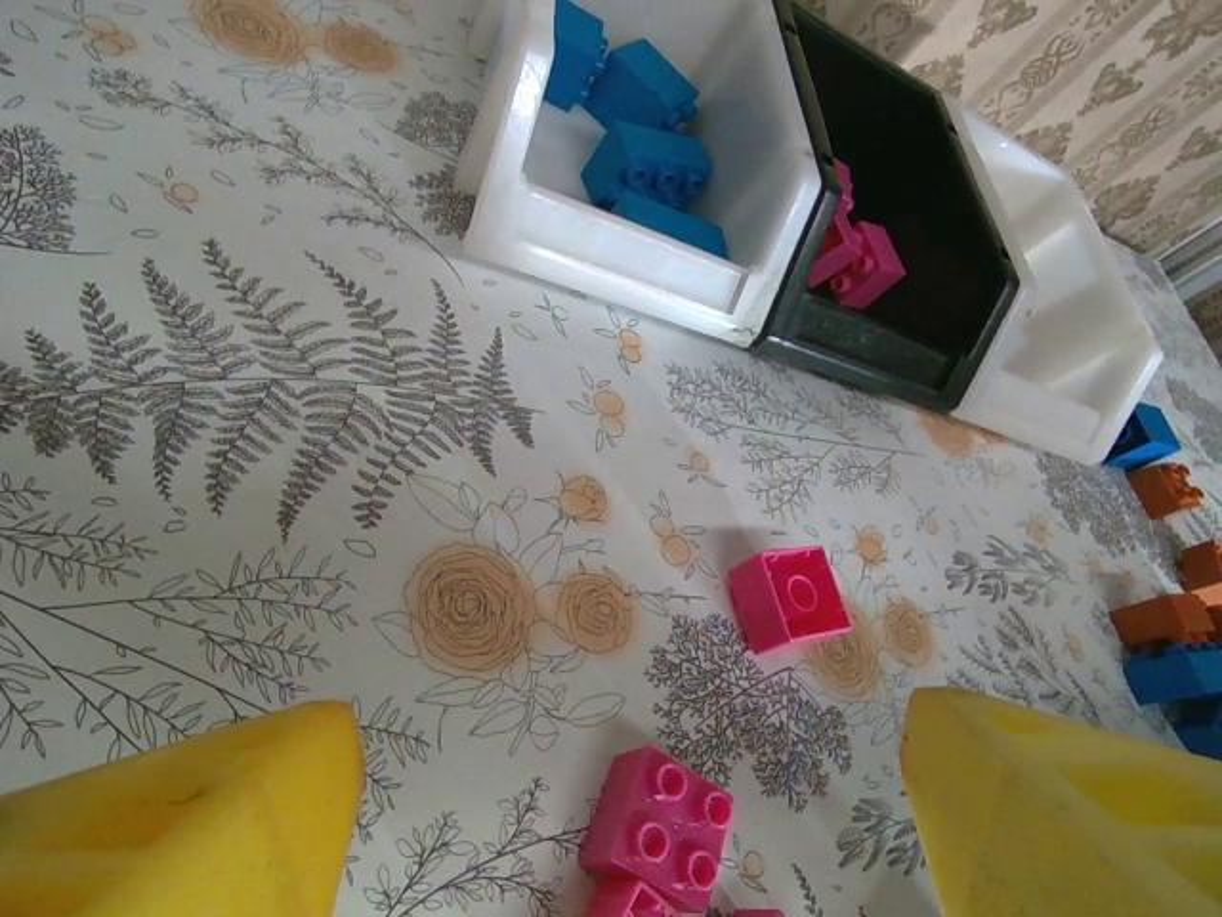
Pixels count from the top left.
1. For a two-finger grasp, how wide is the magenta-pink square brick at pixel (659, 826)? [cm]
3.5
